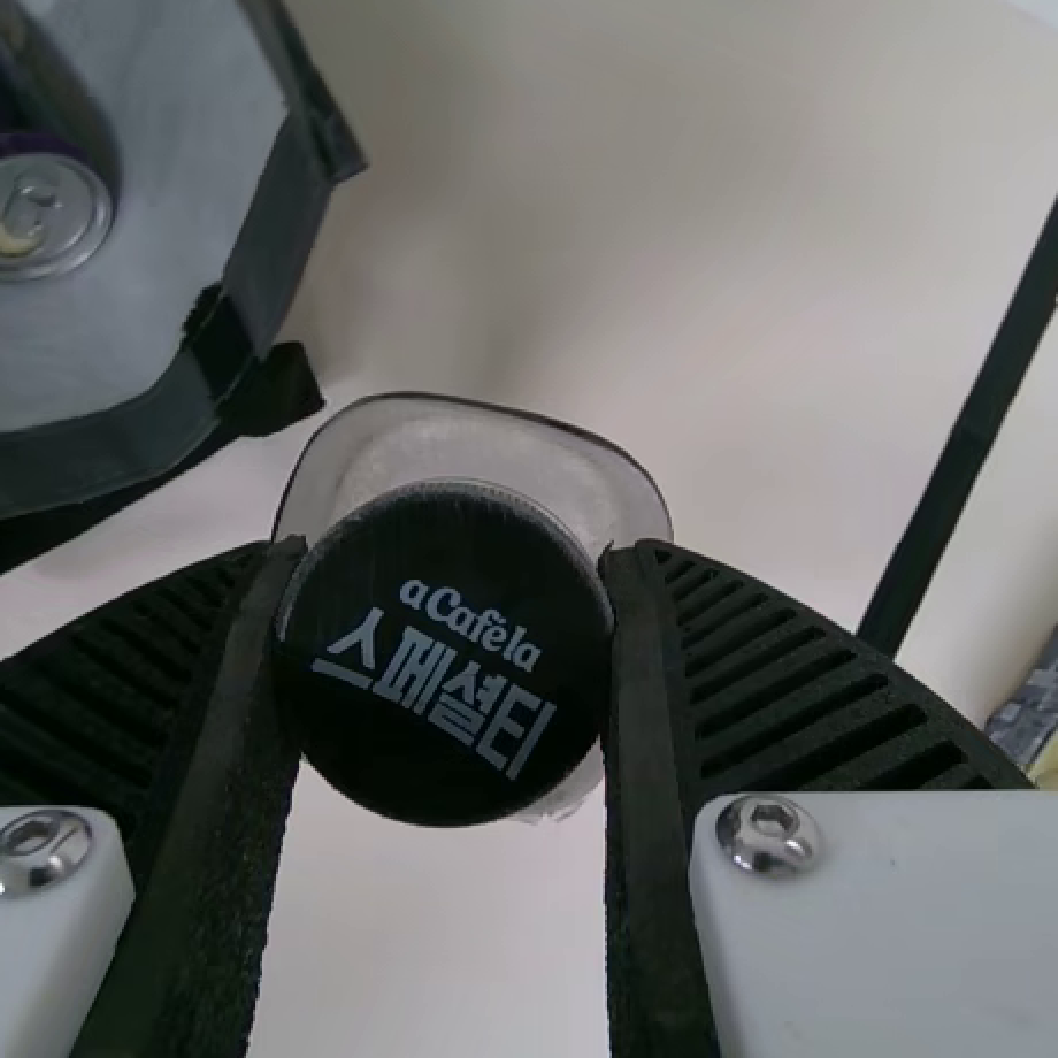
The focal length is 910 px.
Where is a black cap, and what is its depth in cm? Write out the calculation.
Pixel: (445, 622)
Edges: (445, 484), (445, 824)
Apparent size = 824 − 484 = 340 px
Actual size ≈ 3.8 cm
Distance from the camera = focal length × actual size ÷ apparent size = 910 × 3.8 ÷ 340 = 10.2 cm
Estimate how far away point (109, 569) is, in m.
0.35
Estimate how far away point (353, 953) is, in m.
0.34
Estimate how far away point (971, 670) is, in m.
0.37
